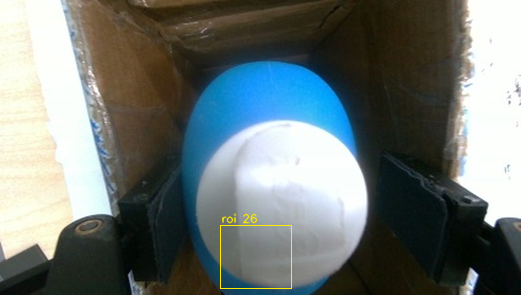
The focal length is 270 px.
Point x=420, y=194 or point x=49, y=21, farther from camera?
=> point x=49, y=21
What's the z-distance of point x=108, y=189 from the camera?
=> 6.4 cm from the camera.
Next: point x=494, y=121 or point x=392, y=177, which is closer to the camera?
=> Point x=392, y=177 is closest.
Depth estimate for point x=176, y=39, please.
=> Maybe 13.5 cm.
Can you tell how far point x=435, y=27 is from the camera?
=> About 7.9 cm from the camera.
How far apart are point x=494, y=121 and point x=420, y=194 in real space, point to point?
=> Approximately 25.8 cm.
